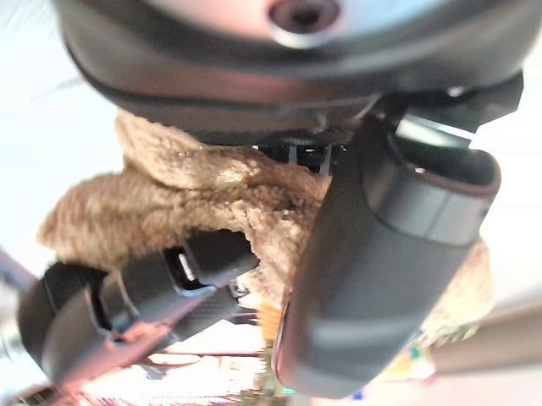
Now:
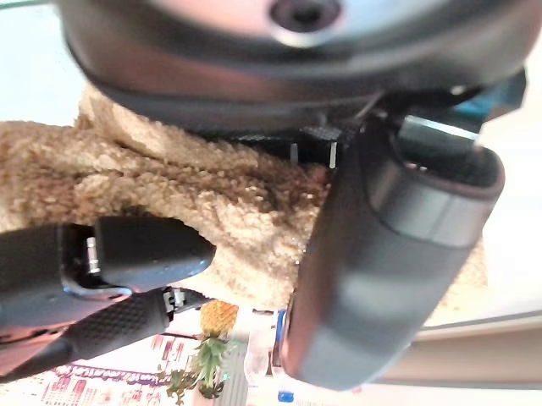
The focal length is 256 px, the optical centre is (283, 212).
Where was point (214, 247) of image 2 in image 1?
[257, 258]
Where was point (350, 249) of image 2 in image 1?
on the gripper
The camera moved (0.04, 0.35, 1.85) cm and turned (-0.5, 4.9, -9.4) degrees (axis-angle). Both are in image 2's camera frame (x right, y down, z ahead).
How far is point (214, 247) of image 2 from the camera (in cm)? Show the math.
Match in image 1: (257, 258)
Lens distortion: small
Without the rotation = (257, 258) rotated by (0.5, -4.9, 9.4) degrees = (228, 250)
Shift in x = 228 - 214 = 14 px
Pixels from centre = 228 - 283 = -55 px
Depth = (focal length * move right - pixels from centre * move ahead) / shift = (256 * 0.04 - (-55) * 1.85) / 14 = (10.24 - (-101.75)) / 14 = 111.99 / 14 = 8.0 cm
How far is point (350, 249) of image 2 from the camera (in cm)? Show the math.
Match in image 1: it moves with the camera, so can't triangulate
Depth by eye: about 5.9 cm
